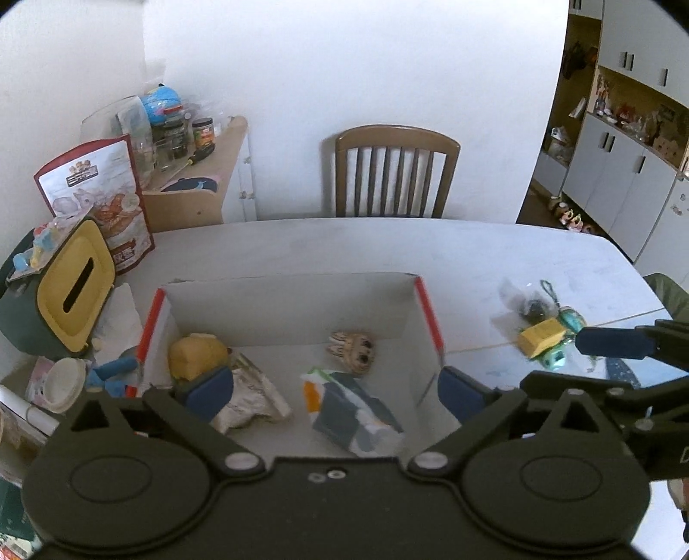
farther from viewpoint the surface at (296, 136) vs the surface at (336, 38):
the surface at (296, 136)
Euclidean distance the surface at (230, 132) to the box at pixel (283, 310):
0.765 m
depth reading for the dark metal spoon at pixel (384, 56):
no dark metal spoon in view
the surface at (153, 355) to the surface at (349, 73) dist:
0.938 m
